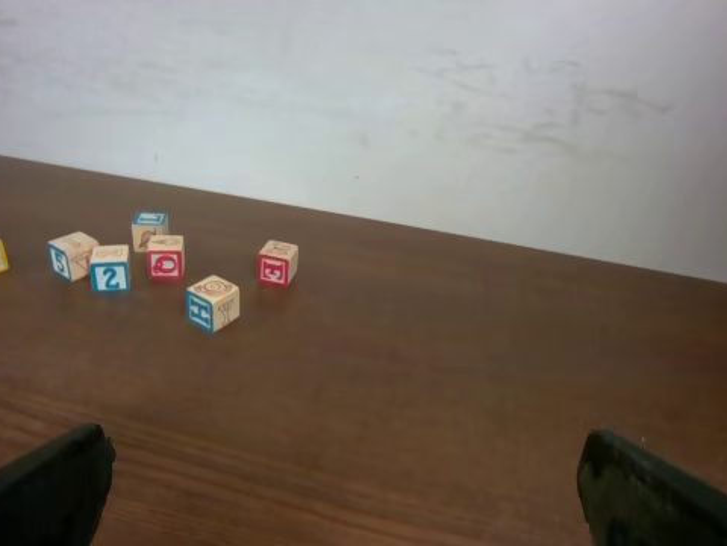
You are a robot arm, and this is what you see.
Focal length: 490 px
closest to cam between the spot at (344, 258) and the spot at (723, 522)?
spot at (723, 522)
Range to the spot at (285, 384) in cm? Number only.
35.3
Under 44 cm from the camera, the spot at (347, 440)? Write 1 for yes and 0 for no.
1
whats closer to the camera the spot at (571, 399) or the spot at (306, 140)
spot at (571, 399)
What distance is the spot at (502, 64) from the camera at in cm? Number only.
52.6
